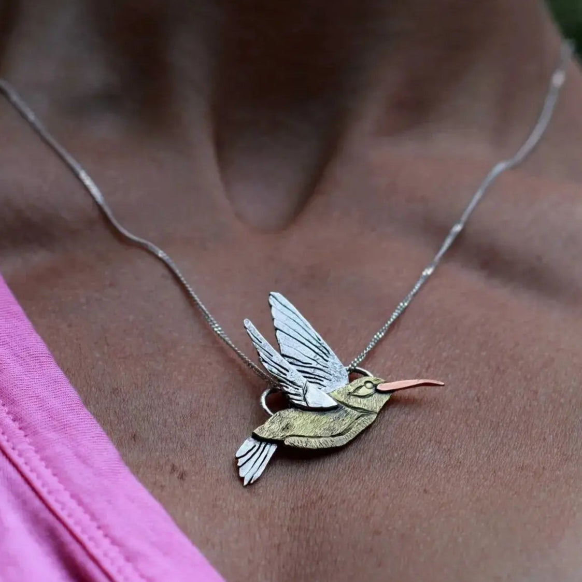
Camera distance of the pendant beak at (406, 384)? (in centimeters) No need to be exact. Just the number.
20
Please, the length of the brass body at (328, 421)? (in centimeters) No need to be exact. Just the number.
3
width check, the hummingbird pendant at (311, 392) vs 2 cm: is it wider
Yes
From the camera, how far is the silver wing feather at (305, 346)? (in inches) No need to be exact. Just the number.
8
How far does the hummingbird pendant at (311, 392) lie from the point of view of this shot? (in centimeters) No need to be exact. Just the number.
20
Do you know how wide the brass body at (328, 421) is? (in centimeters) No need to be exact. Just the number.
1
